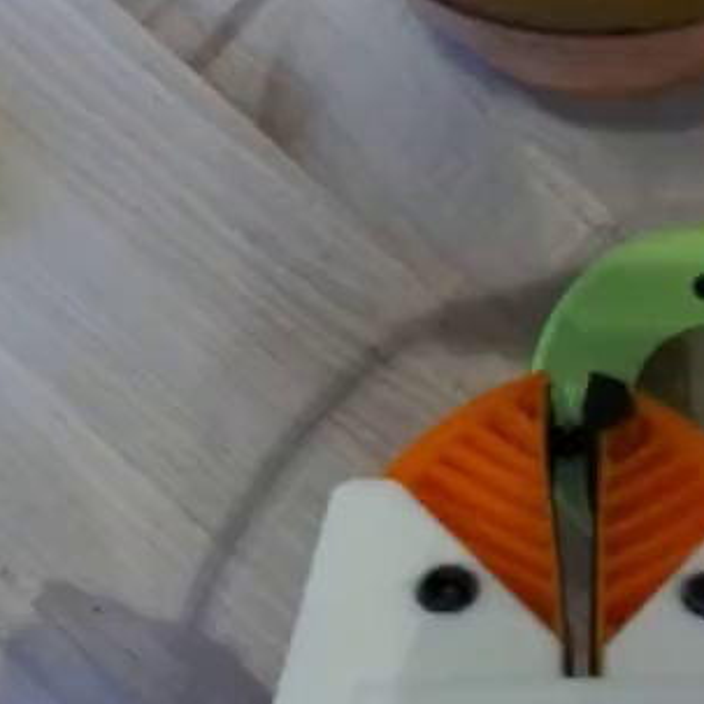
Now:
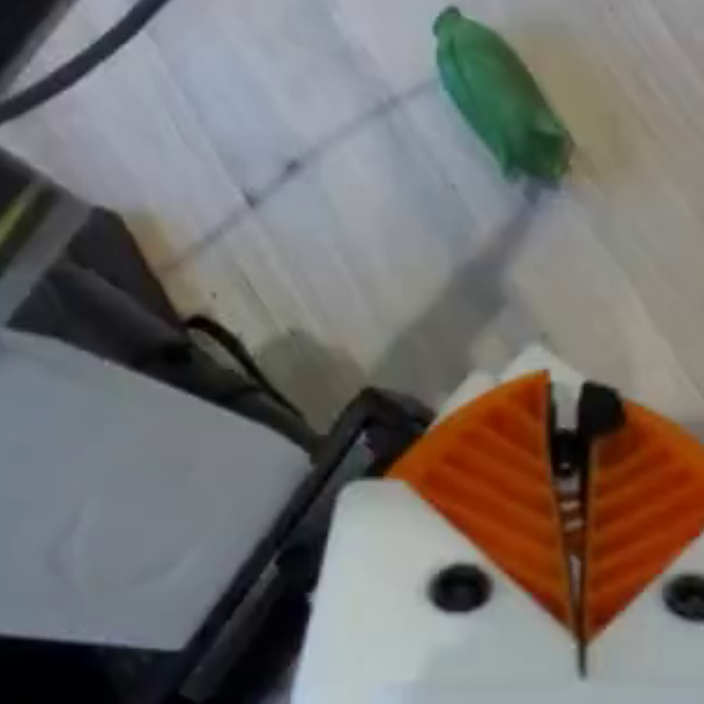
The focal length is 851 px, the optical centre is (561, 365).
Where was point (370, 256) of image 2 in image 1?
out of view
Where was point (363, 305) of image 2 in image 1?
out of view
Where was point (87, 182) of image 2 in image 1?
out of view
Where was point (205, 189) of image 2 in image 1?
out of view
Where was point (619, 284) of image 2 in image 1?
[47, 402]
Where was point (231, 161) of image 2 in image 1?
out of view
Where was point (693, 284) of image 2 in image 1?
[166, 369]
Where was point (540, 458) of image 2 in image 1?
on the gripper
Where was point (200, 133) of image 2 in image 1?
out of view
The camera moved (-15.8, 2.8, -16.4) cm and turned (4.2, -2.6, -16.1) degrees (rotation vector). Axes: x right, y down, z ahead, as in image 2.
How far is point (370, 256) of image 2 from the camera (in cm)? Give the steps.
Same point in image 1: out of view, so can't triangulate
Depth by eye ≈ 41.8 cm
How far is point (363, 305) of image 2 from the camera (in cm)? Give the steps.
Same point in image 1: out of view, so can't triangulate
Depth by eye ≈ 41.7 cm
